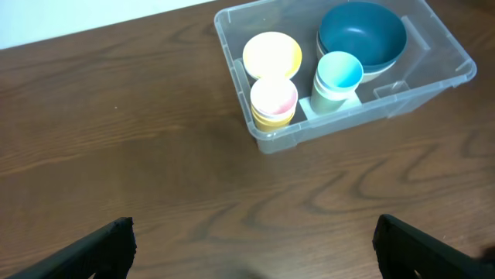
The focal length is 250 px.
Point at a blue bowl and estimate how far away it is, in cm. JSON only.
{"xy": [361, 28], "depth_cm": 54.0}
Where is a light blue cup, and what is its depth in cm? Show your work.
Location: (339, 74)
Edge pixels: (315, 78), (355, 89)
Span in pixels = sqrt((355 - 315)^2 + (89 - 78)^2) = 41 px
Real span ≈ 6.8 cm
Depth = focal length * real span / span in pixels = 250 * 6.8 / 41 = 41.5 cm
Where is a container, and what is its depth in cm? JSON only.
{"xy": [435, 66], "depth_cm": 45.5}
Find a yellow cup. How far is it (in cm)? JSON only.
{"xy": [267, 125], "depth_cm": 41.4}
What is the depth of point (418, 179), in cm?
47.3
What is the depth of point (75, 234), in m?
0.462
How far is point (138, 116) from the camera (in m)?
0.551
